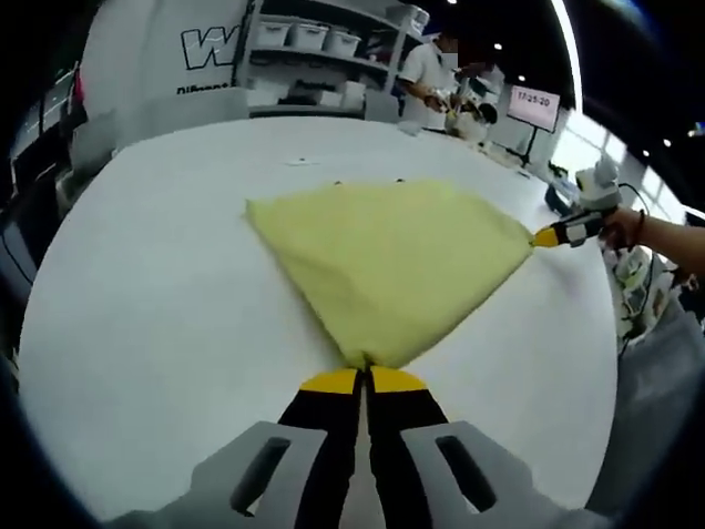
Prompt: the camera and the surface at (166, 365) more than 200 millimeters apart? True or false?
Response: false

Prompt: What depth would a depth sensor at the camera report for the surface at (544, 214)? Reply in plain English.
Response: Its depth is about 500 millimeters.

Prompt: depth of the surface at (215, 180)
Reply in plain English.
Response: Estimated at 279 millimeters.

